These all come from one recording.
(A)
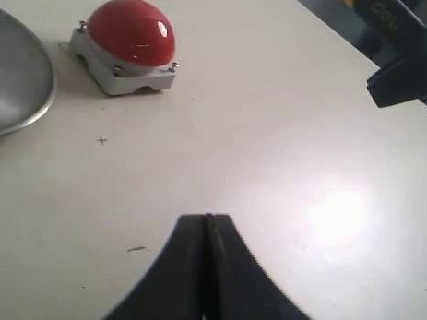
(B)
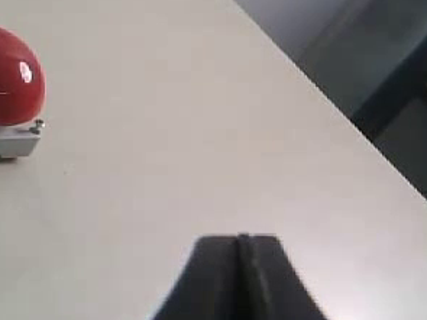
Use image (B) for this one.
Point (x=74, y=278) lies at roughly 47.8 cm from the camera.
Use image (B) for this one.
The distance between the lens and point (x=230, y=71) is 90.1 cm.
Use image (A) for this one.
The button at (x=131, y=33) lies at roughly 41.7 cm from the camera.
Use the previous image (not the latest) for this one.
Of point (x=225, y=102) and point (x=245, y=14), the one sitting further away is point (x=245, y=14).
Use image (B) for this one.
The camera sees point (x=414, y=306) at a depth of 74.1 cm.
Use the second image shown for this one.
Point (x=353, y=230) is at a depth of 78.0 cm.
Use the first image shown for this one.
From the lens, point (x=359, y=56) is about 92.9 cm away.
